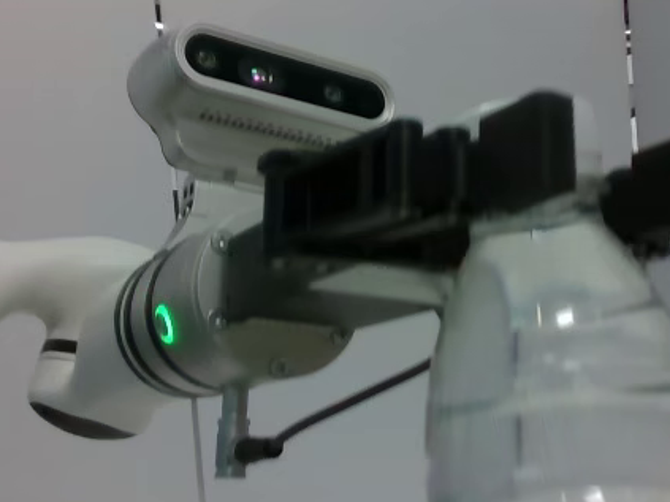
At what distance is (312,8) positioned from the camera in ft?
2.571

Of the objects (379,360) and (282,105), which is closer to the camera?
(282,105)

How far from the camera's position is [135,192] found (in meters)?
0.758

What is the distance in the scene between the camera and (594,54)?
2.707ft

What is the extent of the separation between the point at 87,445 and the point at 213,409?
9.7cm

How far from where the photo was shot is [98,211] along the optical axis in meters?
0.753

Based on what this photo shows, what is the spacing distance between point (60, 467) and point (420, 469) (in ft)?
0.939

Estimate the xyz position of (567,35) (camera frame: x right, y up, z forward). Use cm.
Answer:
(20.1, 18.6, 82.0)

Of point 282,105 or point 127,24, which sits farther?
point 127,24

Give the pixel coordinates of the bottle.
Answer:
(580, 448)

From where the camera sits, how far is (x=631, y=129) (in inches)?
32.73

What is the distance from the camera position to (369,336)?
2.618 feet

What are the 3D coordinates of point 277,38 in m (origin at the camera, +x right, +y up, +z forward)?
(-0.045, 0.171, 0.779)

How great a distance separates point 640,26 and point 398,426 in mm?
399

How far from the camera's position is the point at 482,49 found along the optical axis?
808 mm

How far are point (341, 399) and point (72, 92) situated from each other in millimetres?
321

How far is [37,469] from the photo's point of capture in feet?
2.456
